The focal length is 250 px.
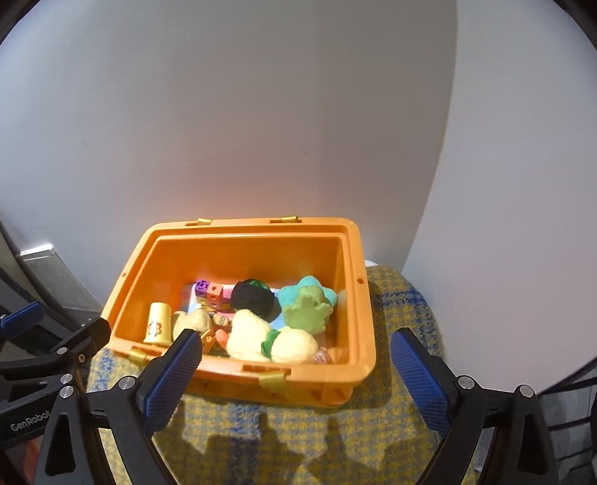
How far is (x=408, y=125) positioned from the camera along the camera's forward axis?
0.958 feet

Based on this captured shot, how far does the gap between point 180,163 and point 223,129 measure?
0.296ft

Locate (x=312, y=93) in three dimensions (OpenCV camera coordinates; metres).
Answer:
(0.018, -0.190, 0.273)

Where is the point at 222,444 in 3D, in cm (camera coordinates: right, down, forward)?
(-9.5, 25.1, 22.1)

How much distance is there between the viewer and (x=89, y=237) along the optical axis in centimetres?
42.8

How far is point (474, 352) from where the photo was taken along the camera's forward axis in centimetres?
23.1

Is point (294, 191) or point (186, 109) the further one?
point (294, 191)

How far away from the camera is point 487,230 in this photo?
22.5 centimetres

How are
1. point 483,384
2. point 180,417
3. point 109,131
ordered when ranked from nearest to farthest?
point 483,384 → point 180,417 → point 109,131

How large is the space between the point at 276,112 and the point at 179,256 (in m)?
0.245

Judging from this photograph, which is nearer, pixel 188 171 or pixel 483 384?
pixel 483 384

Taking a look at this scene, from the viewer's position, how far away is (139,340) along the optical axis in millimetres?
247

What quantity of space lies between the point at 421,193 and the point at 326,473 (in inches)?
16.69

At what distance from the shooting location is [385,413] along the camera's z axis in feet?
0.784

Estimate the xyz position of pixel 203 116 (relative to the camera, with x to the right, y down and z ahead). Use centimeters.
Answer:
(-12.8, -17.5, 28.9)

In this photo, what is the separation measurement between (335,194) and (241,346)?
0.258 metres

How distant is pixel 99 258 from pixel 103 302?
0.267m

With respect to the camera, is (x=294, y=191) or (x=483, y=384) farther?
(x=294, y=191)

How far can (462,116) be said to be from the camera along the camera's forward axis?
0.780 ft

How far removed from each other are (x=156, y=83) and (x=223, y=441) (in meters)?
0.482

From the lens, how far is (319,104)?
283 mm

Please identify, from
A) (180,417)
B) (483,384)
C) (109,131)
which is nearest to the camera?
(483,384)

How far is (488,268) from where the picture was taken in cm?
22.2
